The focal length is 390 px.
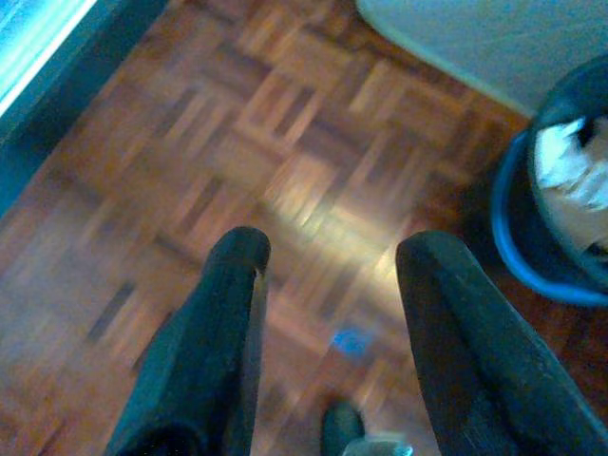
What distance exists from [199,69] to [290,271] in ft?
1.468

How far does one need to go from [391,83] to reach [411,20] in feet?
0.366

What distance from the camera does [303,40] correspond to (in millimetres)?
776

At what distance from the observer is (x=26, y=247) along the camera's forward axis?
722mm

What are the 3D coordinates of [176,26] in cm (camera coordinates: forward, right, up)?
(80.4, -27.4, 41.8)

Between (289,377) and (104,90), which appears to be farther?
(104,90)

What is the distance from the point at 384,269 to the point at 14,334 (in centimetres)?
67.0

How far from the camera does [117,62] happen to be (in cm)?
79.2

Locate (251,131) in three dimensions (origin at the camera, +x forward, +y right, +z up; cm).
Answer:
(74.4, -10.8, 18.2)

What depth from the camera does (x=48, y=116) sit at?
2.351ft

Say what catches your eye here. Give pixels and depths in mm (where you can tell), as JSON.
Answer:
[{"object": "small blue scrap", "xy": [350, 340], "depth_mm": 662}, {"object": "bin", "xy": [556, 204]}]

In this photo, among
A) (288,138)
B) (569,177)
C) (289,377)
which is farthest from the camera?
(288,138)

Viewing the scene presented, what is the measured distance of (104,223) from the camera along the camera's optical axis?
72.4 cm

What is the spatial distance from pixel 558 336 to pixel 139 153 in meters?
0.828

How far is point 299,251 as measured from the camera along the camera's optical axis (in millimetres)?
694

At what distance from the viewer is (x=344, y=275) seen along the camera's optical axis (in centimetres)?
68.3

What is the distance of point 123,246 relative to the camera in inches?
28.04

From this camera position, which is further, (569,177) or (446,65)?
(446,65)
